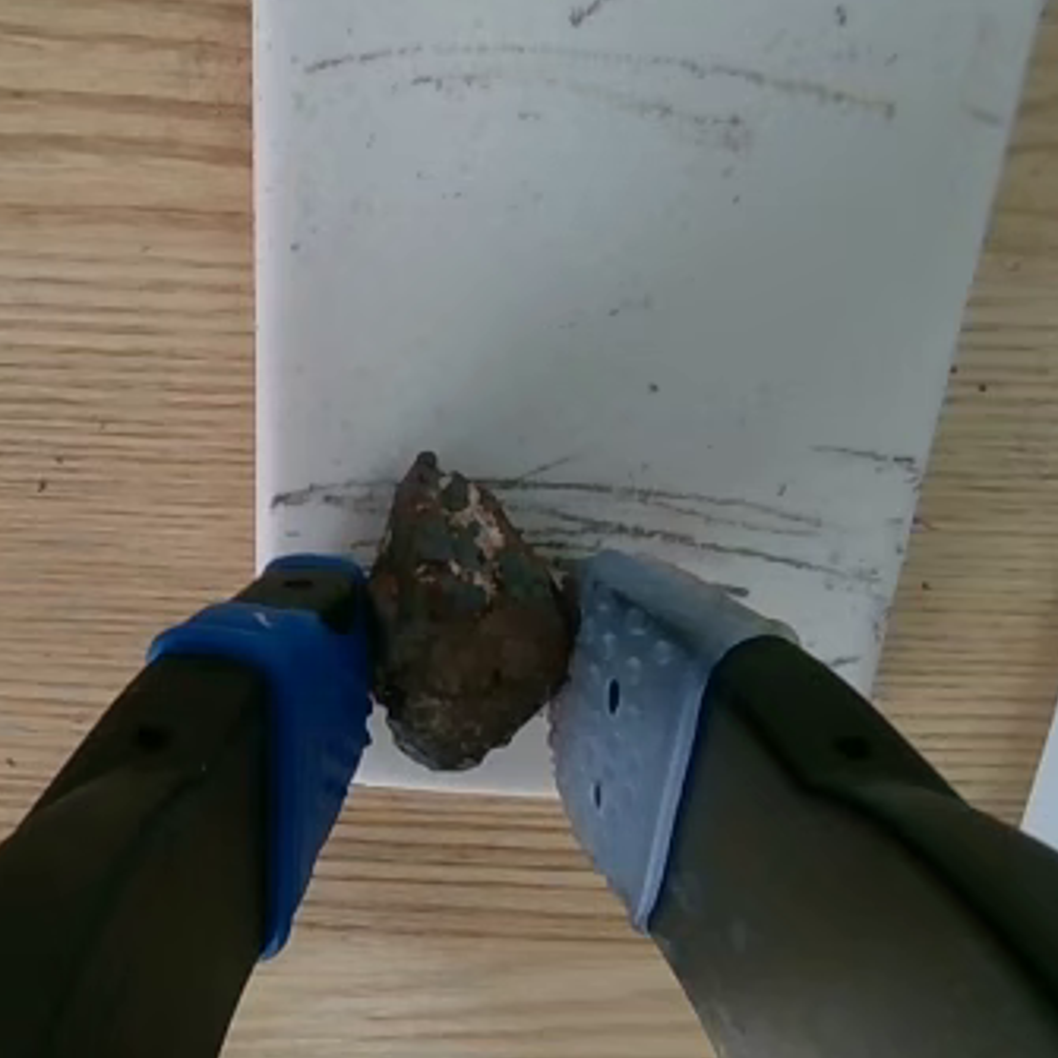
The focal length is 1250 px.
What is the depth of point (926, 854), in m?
0.087
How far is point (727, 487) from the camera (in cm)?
10.9
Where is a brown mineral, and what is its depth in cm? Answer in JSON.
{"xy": [459, 614], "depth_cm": 12.6}
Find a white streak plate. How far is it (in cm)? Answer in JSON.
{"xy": [658, 241], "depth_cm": 9.9}
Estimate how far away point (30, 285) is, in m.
0.116
